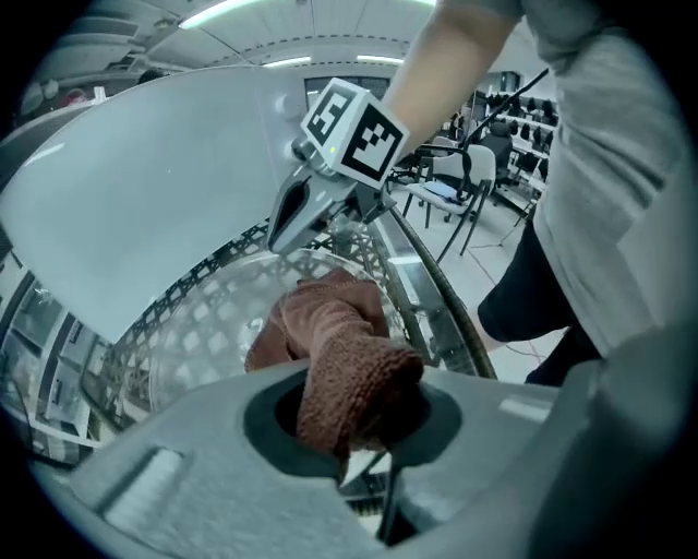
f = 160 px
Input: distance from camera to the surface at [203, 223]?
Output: Approximately 0.193 m
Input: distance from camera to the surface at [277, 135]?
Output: Approximately 0.207 m
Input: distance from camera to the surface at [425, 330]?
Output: Approximately 0.152 m
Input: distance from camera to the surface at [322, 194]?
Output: Approximately 0.165 m
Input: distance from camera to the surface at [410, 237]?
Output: Approximately 0.236 m
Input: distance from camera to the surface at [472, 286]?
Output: Approximately 0.987 m
